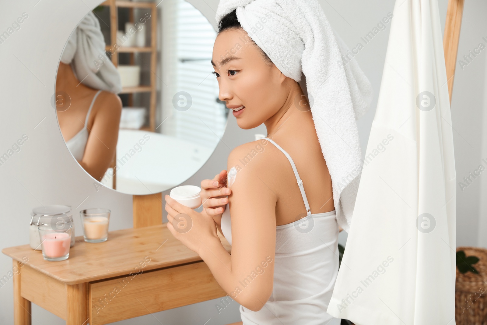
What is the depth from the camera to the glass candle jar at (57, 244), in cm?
118.2
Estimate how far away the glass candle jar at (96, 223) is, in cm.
134.7
